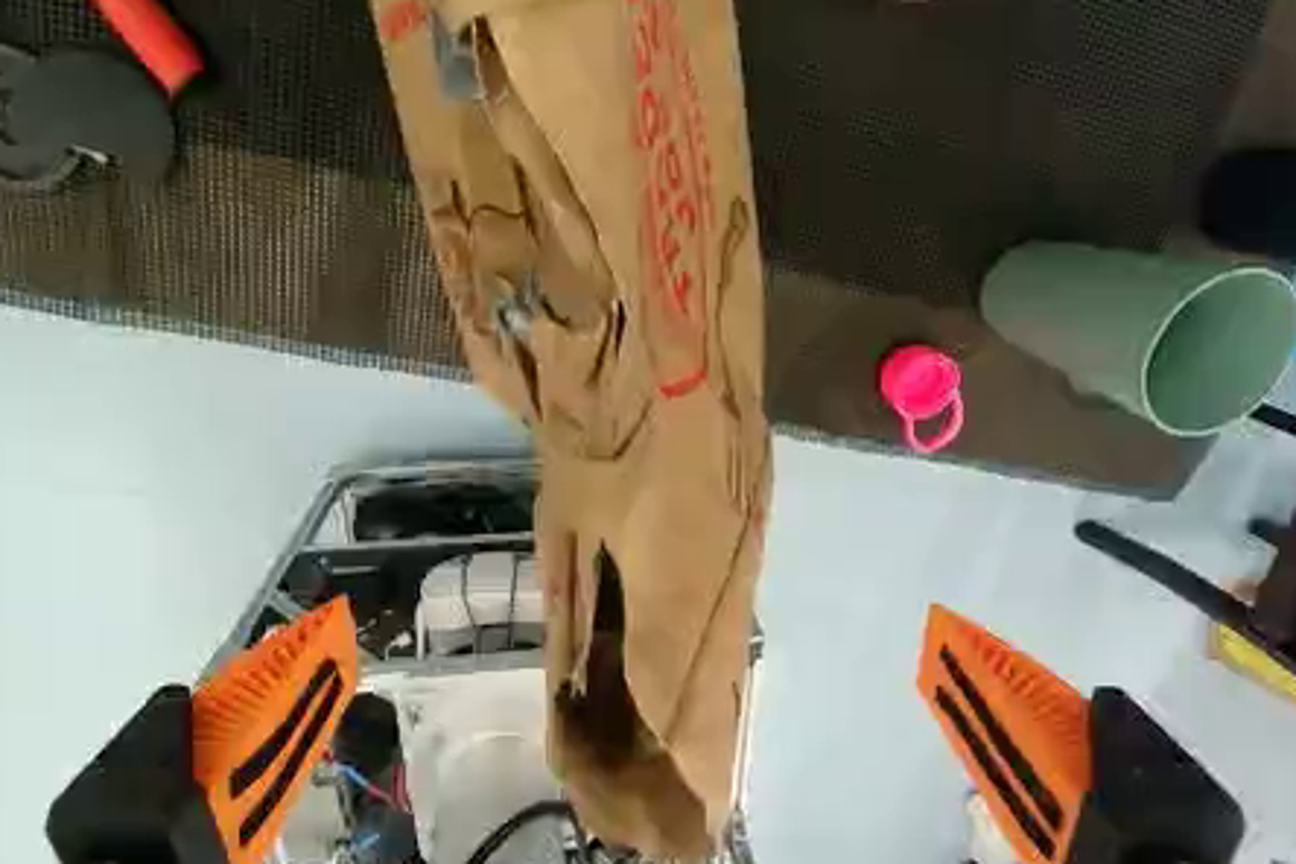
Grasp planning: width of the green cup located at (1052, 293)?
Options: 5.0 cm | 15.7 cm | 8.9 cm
8.9 cm
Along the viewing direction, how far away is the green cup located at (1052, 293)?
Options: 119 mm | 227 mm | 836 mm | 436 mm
436 mm
